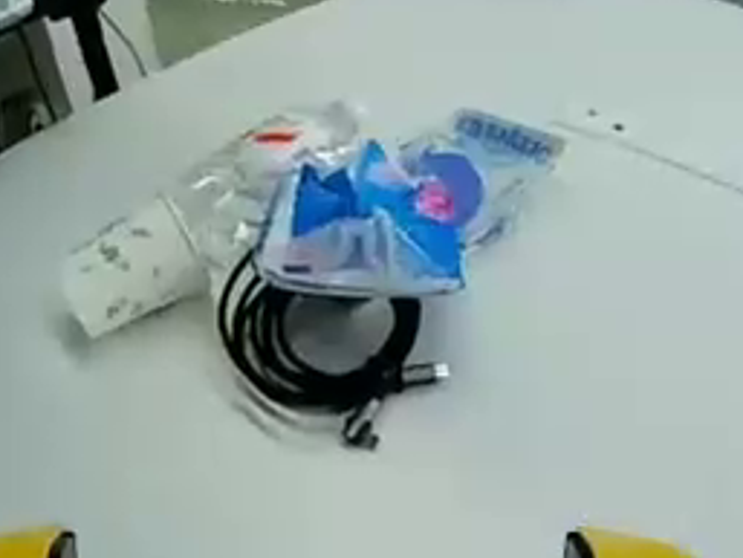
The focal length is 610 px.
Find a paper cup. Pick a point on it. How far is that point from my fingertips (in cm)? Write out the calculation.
Where the fingertips would meet: at (355, 511), depth ≈ 12.8 cm
Paper cup: at (137, 267), depth ≈ 33.4 cm
Forward = object depth - fingertip depth = 33.4 - 12.8 = 20.6 cm
Right of the fingertips ≈ -10.5 cm
Down from the fingertips ≈ -5.3 cm
Straight-line distance = √(forward² + right² + down²) = √(20.6² + (-10.5)² + (-5.3)²) = 23.7 cm
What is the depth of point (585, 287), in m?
0.339
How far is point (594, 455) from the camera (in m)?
0.255
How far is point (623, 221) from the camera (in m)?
0.380
